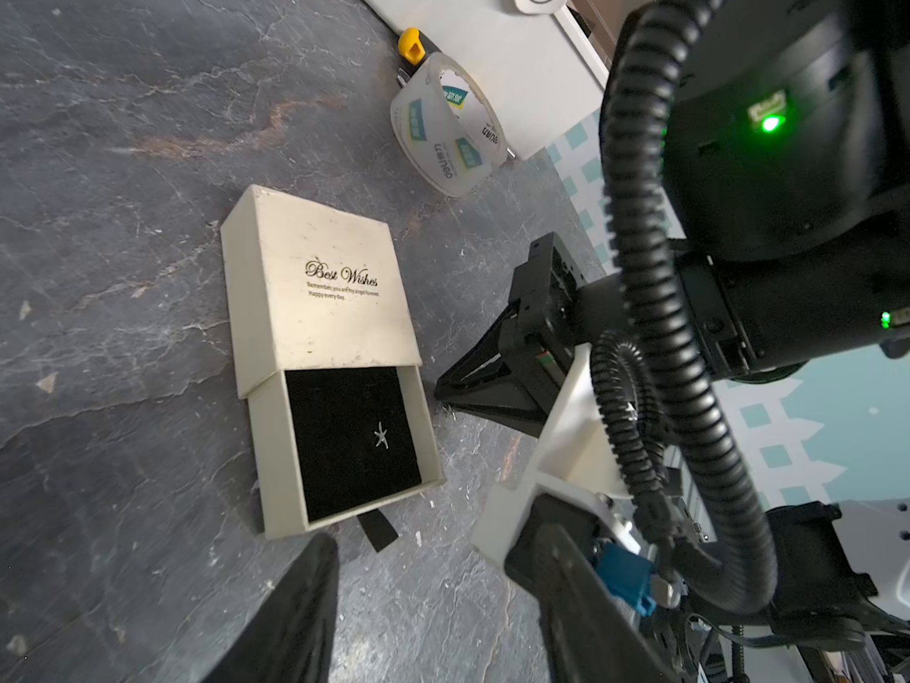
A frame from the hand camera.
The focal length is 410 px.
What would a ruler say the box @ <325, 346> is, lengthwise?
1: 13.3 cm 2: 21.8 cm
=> 1
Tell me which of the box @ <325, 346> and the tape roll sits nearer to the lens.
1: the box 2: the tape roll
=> 1
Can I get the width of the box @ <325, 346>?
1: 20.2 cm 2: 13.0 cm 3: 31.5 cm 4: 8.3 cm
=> 4
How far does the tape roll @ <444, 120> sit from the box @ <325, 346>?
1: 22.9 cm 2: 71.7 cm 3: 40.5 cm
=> 1
